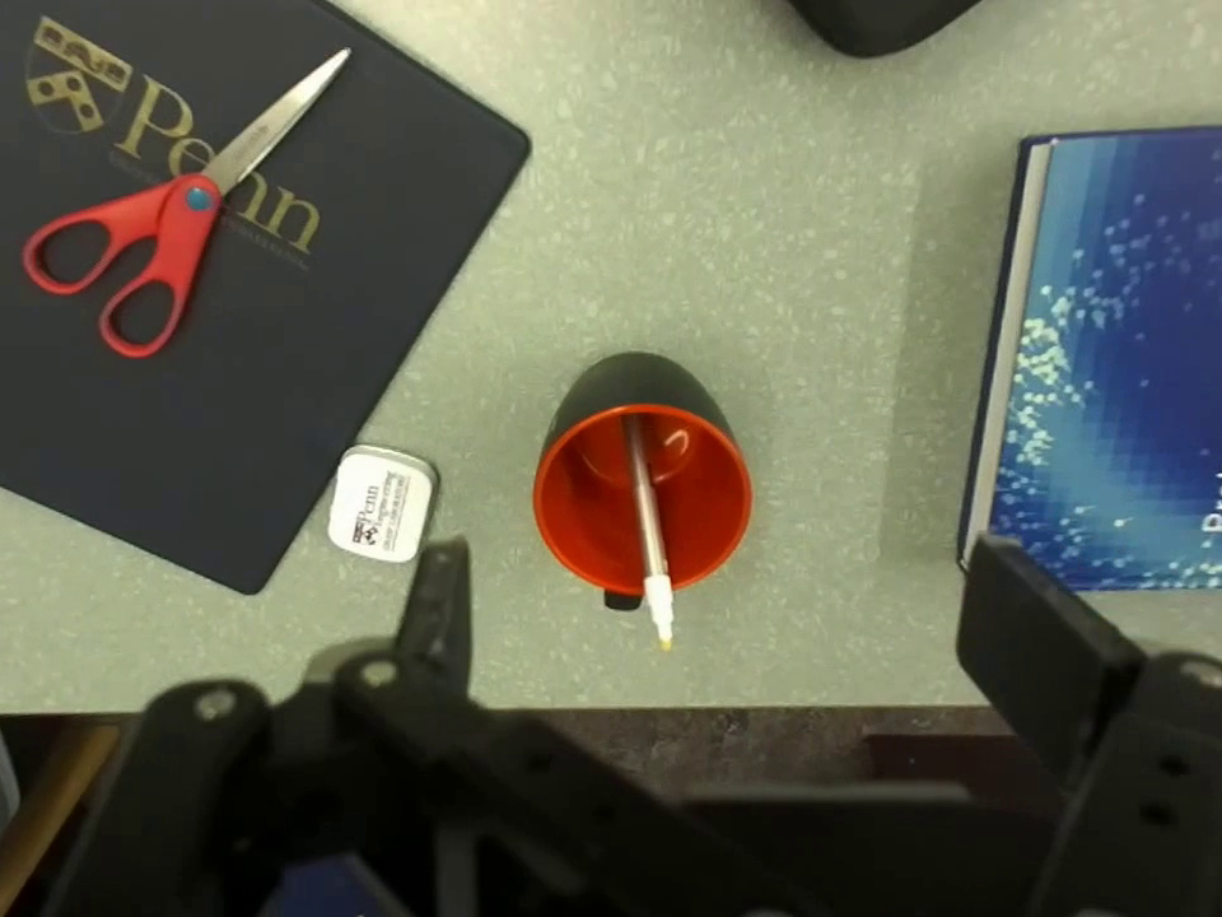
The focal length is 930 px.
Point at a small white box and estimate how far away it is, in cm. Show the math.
Position in the image: (383, 479)
Edge pixels: (333, 492), (428, 516)
Size in pixels = √((428 − 333)² + (516 − 492)²) = 98 px
True size ≈ 5.0 cm
Depth = focal length × true size ÷ size in pixels = 930 × 5.0 ÷ 98 = 47.4 cm
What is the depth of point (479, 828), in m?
0.091
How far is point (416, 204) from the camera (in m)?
0.414
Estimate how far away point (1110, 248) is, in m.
0.373
